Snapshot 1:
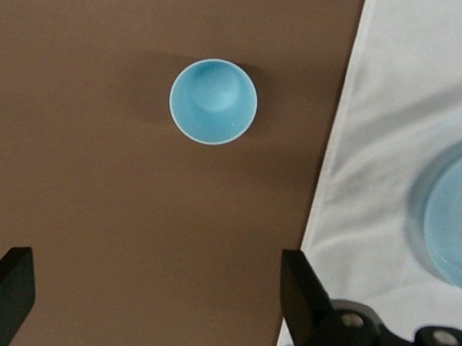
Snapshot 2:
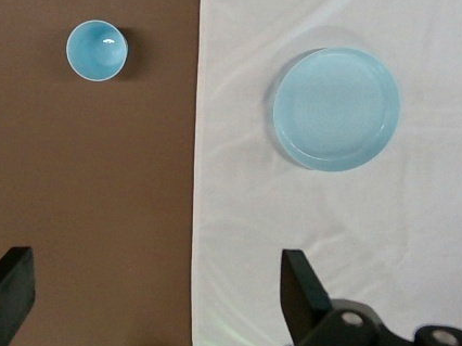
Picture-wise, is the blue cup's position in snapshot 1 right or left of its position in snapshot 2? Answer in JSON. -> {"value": "right"}
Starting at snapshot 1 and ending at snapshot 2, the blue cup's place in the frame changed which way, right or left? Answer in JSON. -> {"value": "left"}
